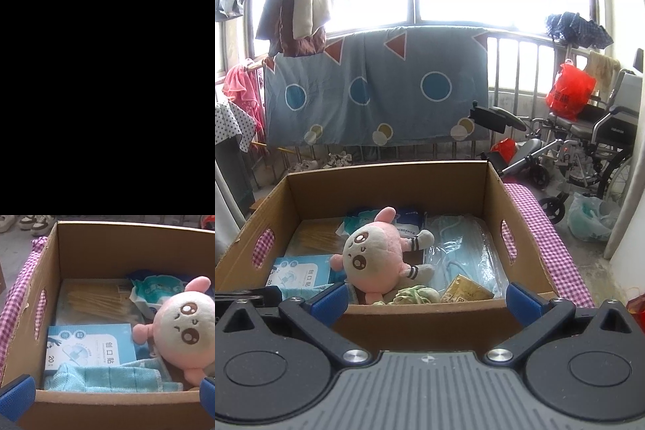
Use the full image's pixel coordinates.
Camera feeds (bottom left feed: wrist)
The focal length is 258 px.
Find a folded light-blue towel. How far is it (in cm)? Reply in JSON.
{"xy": [106, 378], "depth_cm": 27.0}
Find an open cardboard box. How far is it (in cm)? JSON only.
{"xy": [151, 243], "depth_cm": 37.5}
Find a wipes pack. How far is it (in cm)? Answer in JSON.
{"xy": [156, 291], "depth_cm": 35.7}
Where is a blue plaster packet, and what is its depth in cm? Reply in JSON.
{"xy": [89, 346], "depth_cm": 30.3}
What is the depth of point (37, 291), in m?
0.271
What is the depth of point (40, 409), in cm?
16.6
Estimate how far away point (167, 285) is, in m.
0.372
